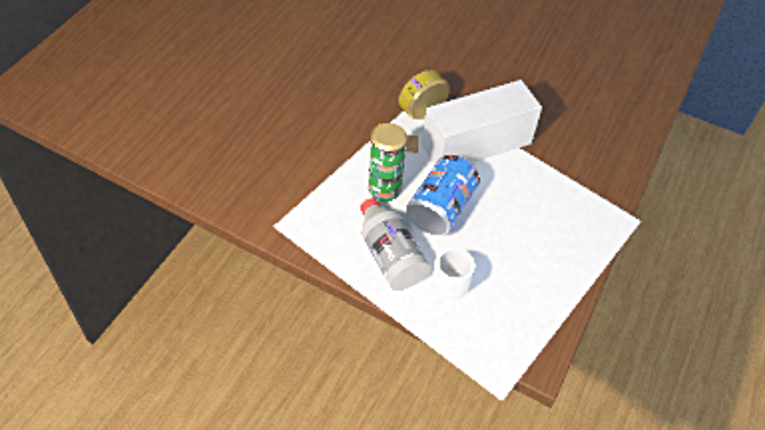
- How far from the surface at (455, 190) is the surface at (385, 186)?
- 107 millimeters
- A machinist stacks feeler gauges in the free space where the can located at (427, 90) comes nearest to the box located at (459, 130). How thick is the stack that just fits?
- 43 millimeters
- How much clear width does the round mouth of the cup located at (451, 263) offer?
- 45 millimeters
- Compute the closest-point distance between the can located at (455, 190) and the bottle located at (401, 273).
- 16 millimeters
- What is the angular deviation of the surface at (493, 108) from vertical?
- 89 degrees
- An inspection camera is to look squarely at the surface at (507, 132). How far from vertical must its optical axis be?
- 90 degrees
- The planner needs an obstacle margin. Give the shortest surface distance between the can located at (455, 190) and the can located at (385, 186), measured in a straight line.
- 30 millimeters
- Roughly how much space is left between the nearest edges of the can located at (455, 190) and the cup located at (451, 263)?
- 45 millimeters
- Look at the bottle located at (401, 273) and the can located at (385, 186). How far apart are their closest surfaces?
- 21 millimeters
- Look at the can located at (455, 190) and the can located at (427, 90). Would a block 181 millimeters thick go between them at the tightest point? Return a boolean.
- False
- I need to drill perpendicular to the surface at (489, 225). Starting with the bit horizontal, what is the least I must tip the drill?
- 90 degrees
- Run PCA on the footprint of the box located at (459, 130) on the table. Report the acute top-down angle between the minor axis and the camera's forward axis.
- 24 degrees
